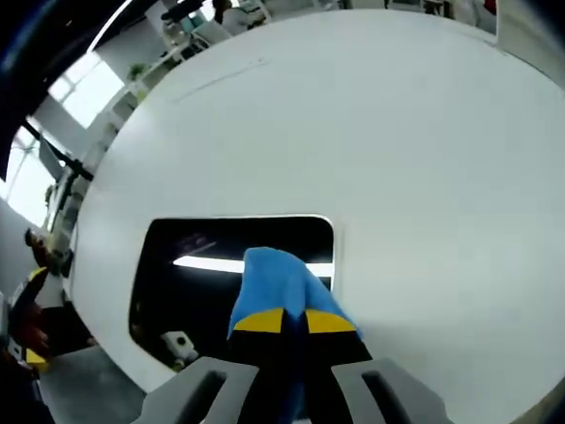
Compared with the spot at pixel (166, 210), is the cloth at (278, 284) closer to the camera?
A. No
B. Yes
B

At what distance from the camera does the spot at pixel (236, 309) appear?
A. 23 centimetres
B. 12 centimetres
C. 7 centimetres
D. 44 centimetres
B

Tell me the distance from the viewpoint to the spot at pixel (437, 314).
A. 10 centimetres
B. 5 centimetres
A

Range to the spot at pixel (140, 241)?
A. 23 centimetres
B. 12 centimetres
A

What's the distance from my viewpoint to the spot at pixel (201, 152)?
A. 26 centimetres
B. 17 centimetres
A

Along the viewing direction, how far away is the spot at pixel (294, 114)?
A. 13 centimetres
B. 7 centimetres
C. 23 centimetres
C

